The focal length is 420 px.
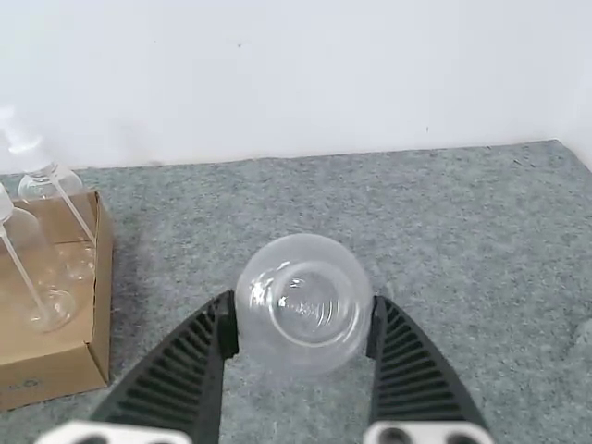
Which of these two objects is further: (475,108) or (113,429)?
(475,108)

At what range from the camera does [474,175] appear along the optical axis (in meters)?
0.484

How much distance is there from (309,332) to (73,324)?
0.261m

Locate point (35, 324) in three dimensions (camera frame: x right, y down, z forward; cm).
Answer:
(-20.0, 7.6, 31.1)

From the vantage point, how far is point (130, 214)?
1.349 ft

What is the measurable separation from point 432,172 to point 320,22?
0.673ft

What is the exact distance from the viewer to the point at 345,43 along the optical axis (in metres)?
0.425

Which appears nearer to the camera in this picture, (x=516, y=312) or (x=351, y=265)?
(x=351, y=265)

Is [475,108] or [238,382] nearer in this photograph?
[238,382]

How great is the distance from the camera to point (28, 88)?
400 mm

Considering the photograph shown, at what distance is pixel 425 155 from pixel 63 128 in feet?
1.329

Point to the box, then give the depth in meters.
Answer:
[55, 364], 0.251 meters

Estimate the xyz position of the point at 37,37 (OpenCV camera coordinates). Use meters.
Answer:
(-0.239, -0.166, 0.372)

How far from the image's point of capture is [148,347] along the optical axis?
12.07 inches

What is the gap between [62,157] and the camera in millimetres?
452

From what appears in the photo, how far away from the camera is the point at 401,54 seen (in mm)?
441

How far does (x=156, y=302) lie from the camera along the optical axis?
33.6 centimetres

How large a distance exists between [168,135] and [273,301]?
0.375m
